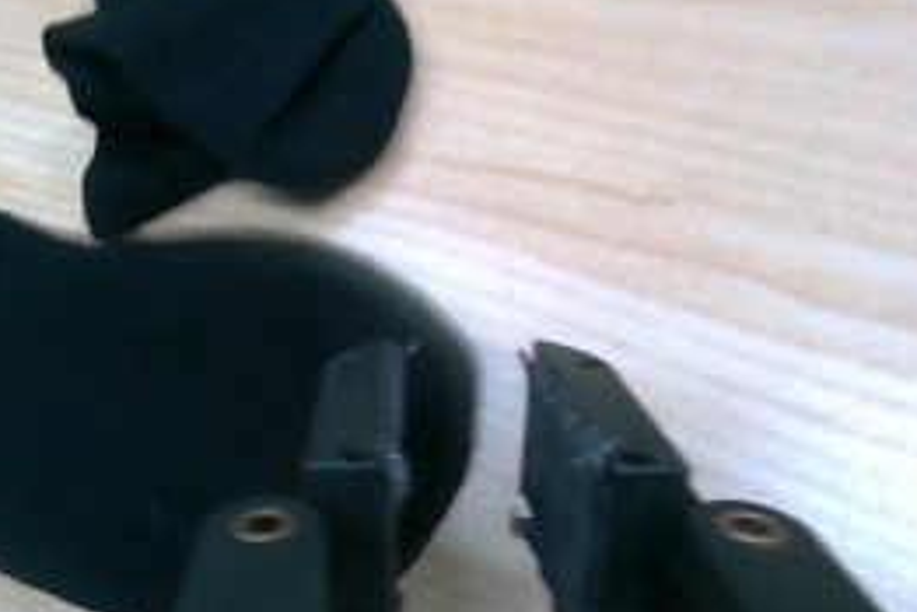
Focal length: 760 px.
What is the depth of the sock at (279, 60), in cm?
20.8
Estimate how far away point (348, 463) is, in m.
0.074
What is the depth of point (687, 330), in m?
0.173
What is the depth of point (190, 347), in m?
0.185
